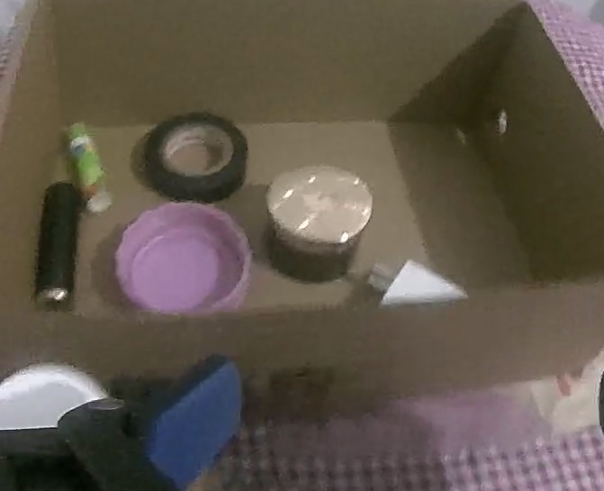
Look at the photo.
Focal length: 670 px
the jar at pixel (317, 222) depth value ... 0.36m.
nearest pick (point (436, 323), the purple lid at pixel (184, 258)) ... Point (436, 323).
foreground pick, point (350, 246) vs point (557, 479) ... Point (557, 479).
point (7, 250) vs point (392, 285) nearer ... Point (7, 250).
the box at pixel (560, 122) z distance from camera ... 0.36m.
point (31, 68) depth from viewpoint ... 0.33m.
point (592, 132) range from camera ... 0.33m.
